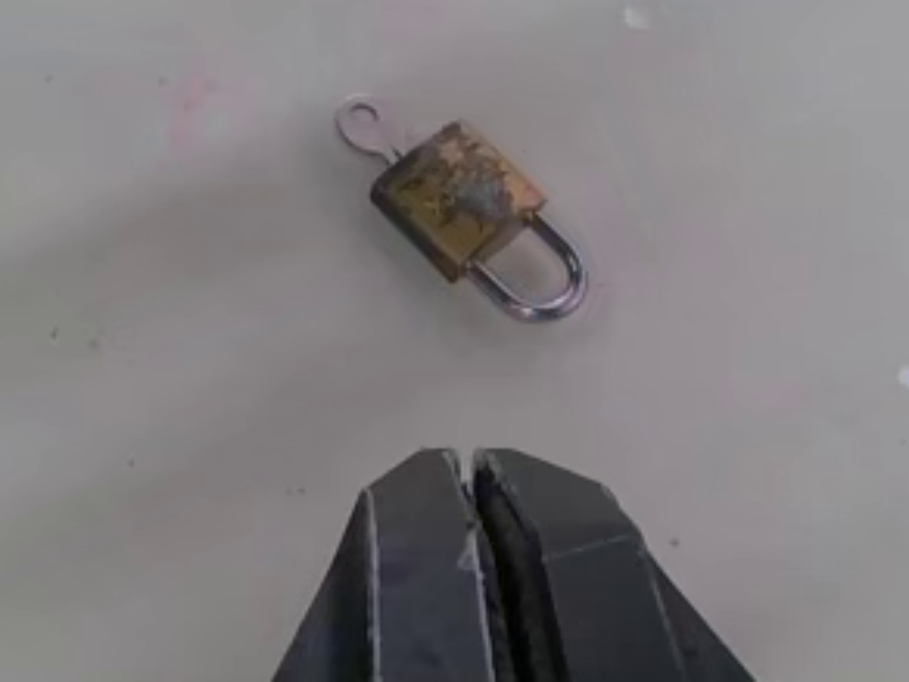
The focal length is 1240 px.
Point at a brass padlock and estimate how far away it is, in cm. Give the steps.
Position in the image: (456, 194)
Edges: (355, 97), (569, 310)
Size in pixels = √((569 − 355)² + (310 − 97)²) = 302 px
Physical size ≈ 5.3 cm
Distance = focal length × physical size / size in pixels = 1240 × 5.3 / 302 = 21.8 cm
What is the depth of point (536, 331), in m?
0.198
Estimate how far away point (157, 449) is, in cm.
18.3
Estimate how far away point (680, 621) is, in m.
0.071
